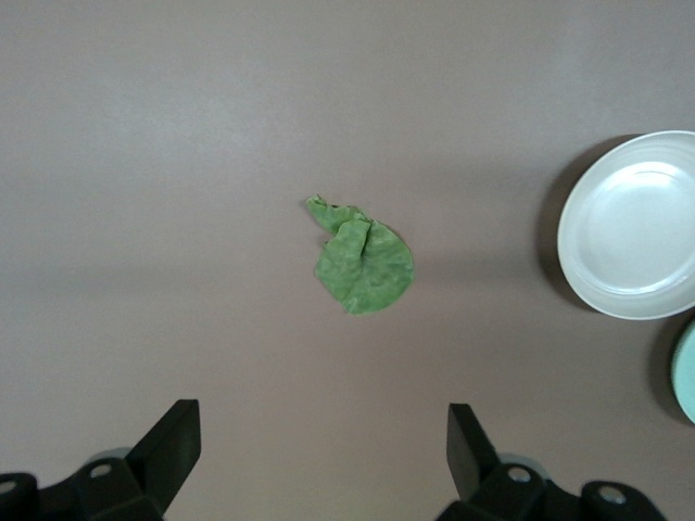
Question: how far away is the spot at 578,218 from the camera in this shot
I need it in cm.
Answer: 44.3 centimetres from the camera.

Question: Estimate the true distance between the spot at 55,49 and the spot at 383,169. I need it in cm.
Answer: It's about 34.9 centimetres.

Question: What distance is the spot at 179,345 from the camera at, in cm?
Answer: The camera is 49.9 centimetres from the spot at 179,345.

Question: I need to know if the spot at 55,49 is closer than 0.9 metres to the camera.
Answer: Yes

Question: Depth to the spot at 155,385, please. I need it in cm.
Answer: Around 51.3 centimetres.

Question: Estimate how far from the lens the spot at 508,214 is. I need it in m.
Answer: The spot at 508,214 sits about 0.454 metres away.

